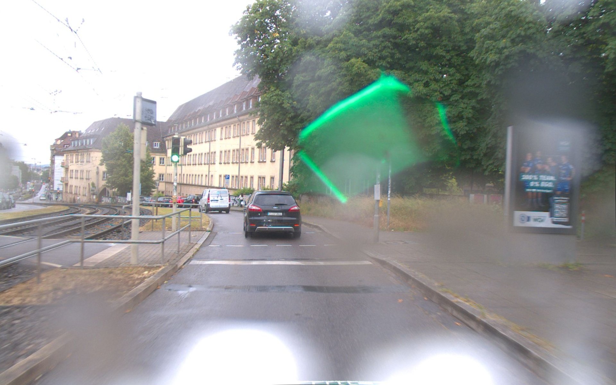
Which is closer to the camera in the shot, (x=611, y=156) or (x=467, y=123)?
(x=611, y=156)

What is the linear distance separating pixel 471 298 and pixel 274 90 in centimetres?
2852

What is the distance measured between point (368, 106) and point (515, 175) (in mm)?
22283

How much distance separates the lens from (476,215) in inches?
765

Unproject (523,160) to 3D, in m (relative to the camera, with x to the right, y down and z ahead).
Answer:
(4.00, -0.53, 9.86)

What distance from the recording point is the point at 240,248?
1353cm

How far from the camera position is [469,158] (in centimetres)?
3113

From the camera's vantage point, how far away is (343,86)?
28978 mm

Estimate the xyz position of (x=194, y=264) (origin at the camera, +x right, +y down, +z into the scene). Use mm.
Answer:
(-2413, 1454, 10554)

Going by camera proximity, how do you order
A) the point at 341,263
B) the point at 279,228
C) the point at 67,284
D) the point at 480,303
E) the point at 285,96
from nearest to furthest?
1. the point at 480,303
2. the point at 67,284
3. the point at 341,263
4. the point at 279,228
5. the point at 285,96

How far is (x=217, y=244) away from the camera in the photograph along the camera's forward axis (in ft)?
47.3

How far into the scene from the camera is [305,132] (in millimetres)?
34348

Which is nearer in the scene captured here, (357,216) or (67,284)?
(67,284)

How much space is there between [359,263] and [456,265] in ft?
6.86

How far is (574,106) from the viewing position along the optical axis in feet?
78.3

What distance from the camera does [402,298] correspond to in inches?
295

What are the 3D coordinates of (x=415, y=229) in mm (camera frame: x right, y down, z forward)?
(3743, 1389, 18828)

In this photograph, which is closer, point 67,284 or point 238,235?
point 67,284

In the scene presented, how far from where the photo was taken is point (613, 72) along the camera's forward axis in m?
22.4

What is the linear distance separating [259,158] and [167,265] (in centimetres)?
6165

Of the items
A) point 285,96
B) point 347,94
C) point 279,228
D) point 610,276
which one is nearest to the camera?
point 610,276

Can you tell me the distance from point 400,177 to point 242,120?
49531 mm

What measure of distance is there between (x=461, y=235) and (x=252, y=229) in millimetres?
6999
